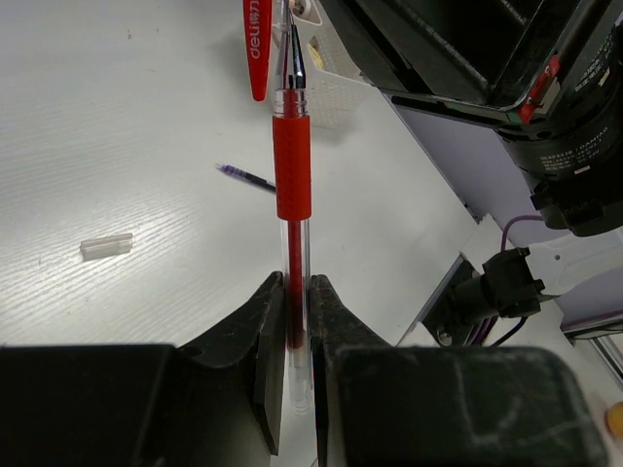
Comparing the spot at 564,132 with the spot at 96,128, the nearer to the camera is the spot at 564,132.
The range from the camera to the spot at 555,322 is 778 mm.
Along the camera's viewing axis, the spot at 549,289 is 469 mm out.
